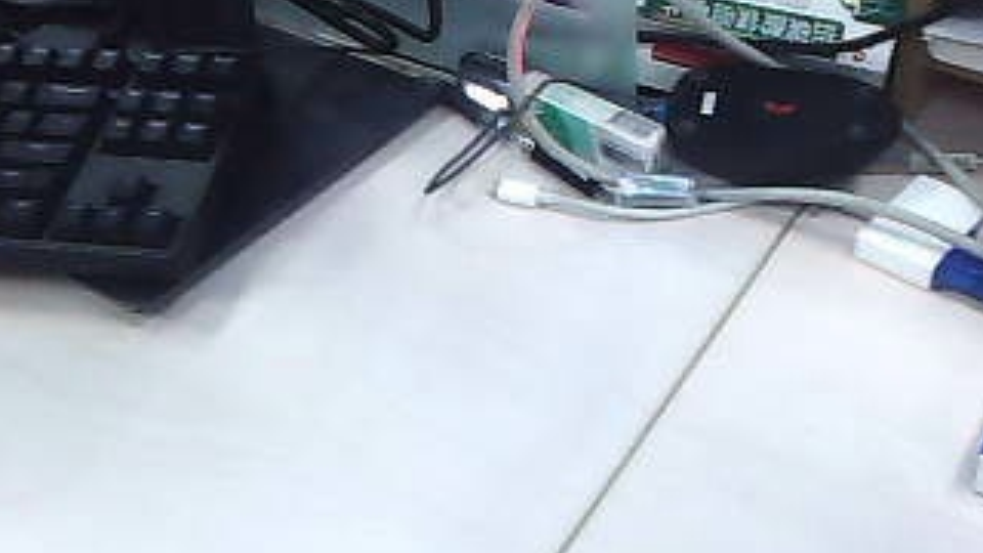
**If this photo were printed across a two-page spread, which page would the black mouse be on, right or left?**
right

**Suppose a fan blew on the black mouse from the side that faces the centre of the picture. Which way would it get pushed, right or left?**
right

